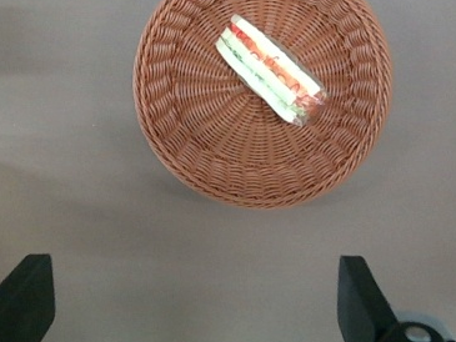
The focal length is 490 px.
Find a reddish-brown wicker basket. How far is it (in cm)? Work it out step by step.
Position in the image: (164, 50)
Opposite edges: (134, 80), (391, 80)
Size in pixels = 391 - 134 = 257 px
True size ≈ 29.0 cm
Depth = focal length * true size / size in pixels = 490 * 29.0 / 257 = 55.3 cm
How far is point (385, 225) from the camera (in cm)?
63.1
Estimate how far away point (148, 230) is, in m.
0.644
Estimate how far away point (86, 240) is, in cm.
65.0
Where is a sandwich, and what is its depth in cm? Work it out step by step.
Position in the image: (267, 70)
Opposite edges: (251, 88), (284, 53)
Size in pixels = sqrt((284 - 251)^2 + (88 - 53)^2) = 48 px
True size ≈ 4.9 cm
Depth = focal length * true size / size in pixels = 490 * 4.9 / 48 = 50.0 cm
